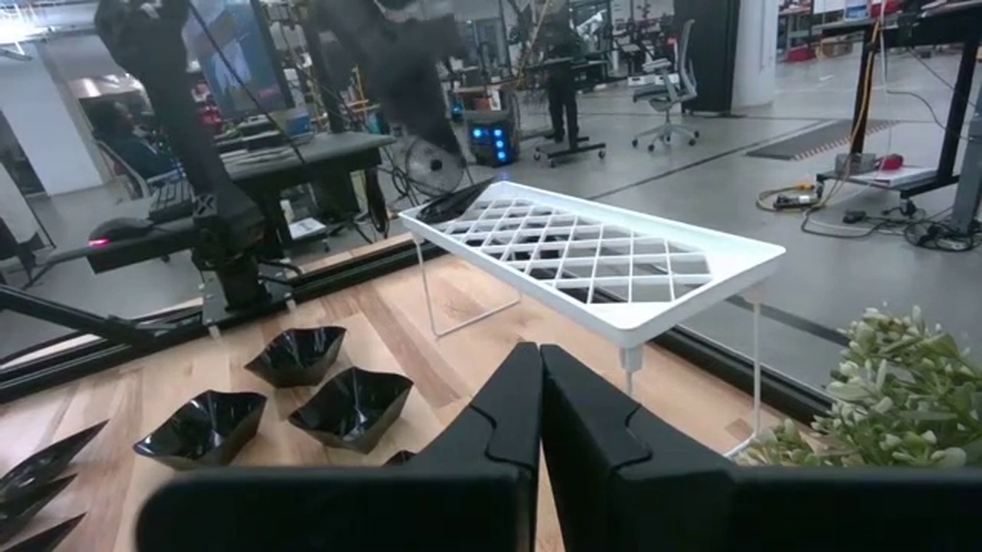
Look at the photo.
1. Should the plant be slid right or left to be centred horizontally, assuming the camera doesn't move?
left
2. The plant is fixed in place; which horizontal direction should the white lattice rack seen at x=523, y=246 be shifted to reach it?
right
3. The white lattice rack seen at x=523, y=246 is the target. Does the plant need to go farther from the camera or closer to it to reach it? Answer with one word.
farther
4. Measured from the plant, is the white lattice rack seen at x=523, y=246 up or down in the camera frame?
up
